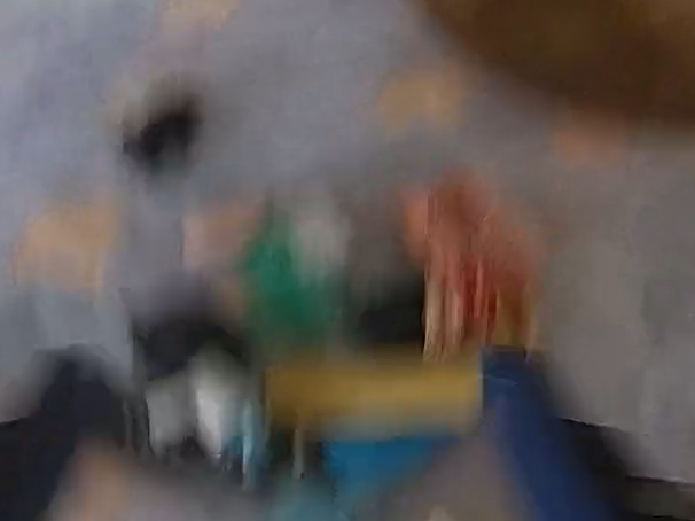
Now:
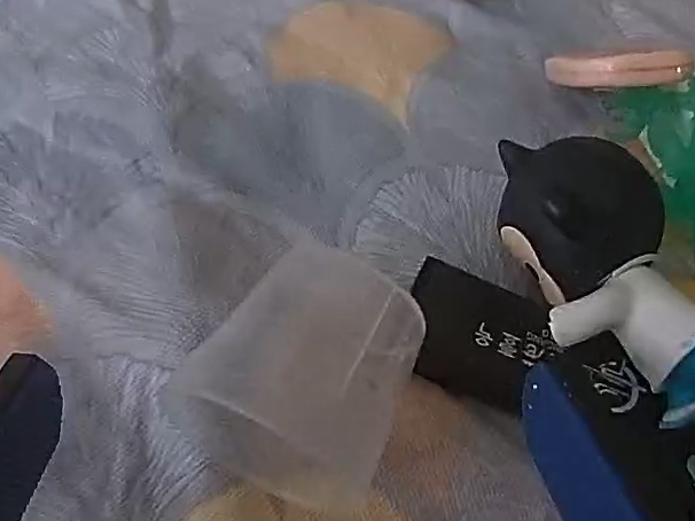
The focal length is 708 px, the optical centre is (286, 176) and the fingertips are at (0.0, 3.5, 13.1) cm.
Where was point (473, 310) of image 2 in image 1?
[122, 419]
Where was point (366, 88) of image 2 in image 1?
[74, 275]
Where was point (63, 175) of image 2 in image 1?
out of view
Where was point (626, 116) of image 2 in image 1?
[241, 259]
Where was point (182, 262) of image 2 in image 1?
out of view
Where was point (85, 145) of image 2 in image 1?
out of view
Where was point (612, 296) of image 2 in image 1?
[184, 406]
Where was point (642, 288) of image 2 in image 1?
[202, 397]
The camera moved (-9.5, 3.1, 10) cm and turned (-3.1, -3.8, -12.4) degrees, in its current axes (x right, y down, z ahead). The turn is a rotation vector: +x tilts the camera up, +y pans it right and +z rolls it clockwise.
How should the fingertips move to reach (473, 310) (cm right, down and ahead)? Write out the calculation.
In image 1: (122, 419)
Lens distortion: too large to triangulate
Estimated depth: about 13.9 cm
Right of the camera = (x - centre x) * depth / focal length = (473 - 286) * 13.9 / 708 = 3.7 cm
Down from the camera = (y - centre y) * depth / focal length = (310 - 176) * 13.9 / 708 = 2.6 cm
Offset = (right, down, depth) - fingertips = (3.7, 2.6, 13.9) - (0.0, 3.5, 13.1) = (3.7, -0.9, 0.8) cm
If I closed now, would that point be between the fingertips? maybe
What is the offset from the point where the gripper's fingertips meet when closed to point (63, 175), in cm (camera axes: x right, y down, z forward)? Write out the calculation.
In image 1: out of view, so can't triangulate
Estimated depth: about 15.9 cm
Right of the camera: about -5.2 cm
Down from the camera: about 0.0 cm
Offset = (right, down, depth) - fingertips = (-5.2, 0.0, 15.9) - (0.0, 3.5, 13.1) = (-5.2, -3.5, 2.8) cm
If I closed now, would that point be between the fingertips? no
